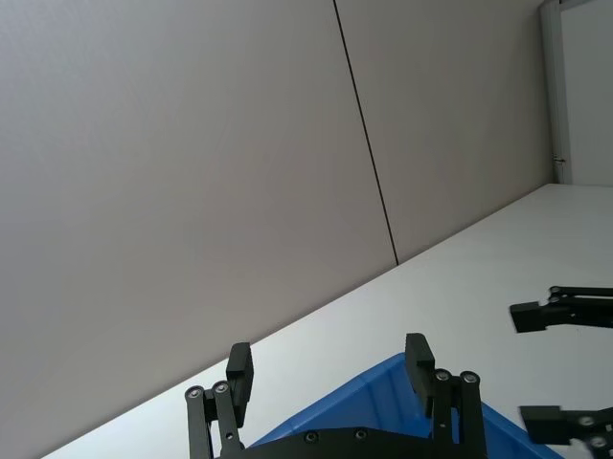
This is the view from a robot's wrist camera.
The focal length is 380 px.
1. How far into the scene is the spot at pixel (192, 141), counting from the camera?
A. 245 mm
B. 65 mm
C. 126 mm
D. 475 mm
D
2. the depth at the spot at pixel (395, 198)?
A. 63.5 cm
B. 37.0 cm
A
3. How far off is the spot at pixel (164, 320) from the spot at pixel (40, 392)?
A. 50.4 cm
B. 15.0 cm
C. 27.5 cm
B
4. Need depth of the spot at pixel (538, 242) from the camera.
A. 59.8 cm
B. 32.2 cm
A
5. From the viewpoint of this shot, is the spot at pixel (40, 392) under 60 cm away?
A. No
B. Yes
B
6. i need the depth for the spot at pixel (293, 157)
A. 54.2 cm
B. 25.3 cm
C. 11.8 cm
A
